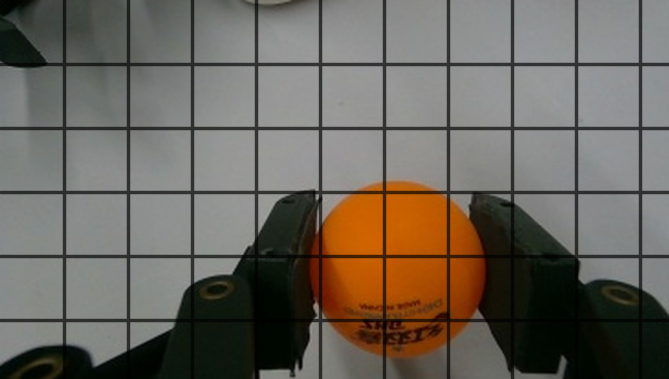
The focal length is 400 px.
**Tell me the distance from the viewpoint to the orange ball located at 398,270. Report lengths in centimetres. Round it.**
7 centimetres

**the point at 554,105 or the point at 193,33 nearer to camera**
the point at 554,105

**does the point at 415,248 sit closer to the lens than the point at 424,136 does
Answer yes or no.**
yes

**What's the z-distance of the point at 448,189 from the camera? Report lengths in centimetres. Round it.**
16 centimetres

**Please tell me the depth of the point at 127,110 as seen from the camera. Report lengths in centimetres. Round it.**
20 centimetres

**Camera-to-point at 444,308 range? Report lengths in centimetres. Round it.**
7 centimetres

